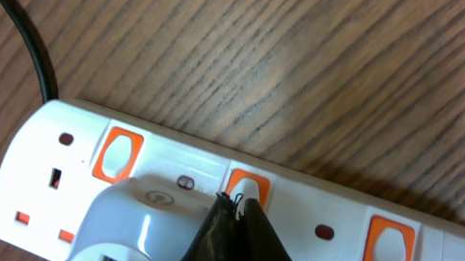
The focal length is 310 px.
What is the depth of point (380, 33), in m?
0.135
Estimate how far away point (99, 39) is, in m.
0.157
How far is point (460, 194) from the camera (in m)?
0.129
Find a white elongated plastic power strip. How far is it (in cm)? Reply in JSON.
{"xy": [83, 146], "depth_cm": 12.9}
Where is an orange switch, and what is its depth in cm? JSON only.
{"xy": [390, 245], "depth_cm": 11.2}
